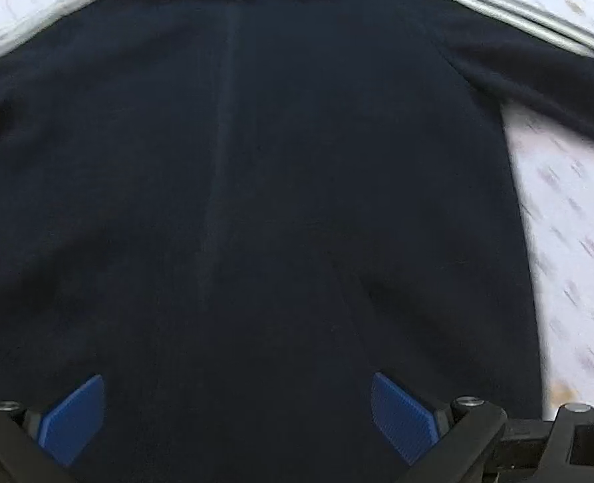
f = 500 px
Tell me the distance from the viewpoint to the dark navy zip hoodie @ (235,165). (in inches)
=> ~15.0 in
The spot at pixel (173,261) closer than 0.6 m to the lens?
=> Yes
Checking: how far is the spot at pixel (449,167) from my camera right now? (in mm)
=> ~361 mm
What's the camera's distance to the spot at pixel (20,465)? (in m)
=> ~0.062 m
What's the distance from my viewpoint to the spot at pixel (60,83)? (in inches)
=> ~17.1 in
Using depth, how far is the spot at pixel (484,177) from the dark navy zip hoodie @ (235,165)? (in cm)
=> ~19.3 cm
